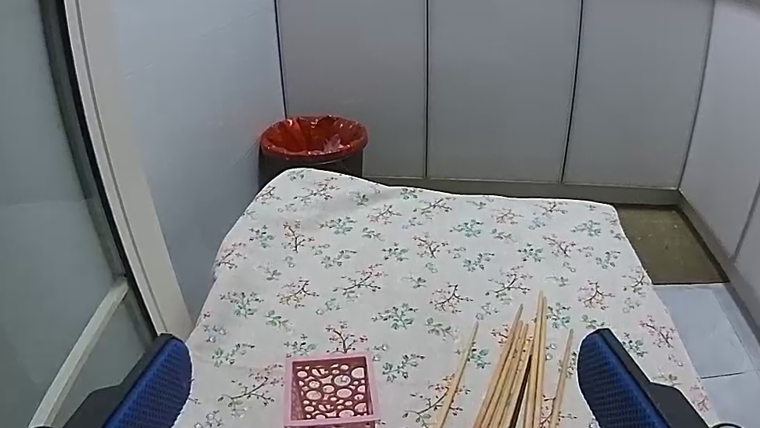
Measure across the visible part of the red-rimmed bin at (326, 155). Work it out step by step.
True span ≈ 25.4 cm
Opposite edges: (259, 154), (368, 142)
Span in the image = sqrt((368 - 259)^2 + (154 - 142)^2) = 110 px
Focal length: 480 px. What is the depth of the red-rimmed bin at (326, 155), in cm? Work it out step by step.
Depth = focal length * true span / span in the image = 480 * 25.4 / 110 = 110.8 cm
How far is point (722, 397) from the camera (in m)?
0.749
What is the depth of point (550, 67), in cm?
118.2
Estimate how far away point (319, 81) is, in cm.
127.1
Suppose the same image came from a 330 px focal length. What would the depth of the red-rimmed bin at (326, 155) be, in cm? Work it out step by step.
Depth = focal length * true span / span in the image = 330 * 25.4 / 110 = 76.2 cm
